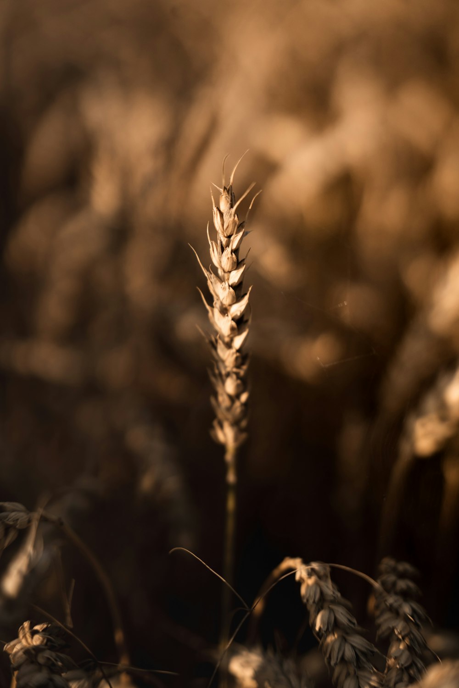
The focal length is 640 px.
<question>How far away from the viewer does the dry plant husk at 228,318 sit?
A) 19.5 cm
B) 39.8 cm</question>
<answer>A</answer>
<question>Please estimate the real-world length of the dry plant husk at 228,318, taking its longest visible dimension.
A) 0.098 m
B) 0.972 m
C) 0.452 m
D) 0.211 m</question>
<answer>A</answer>
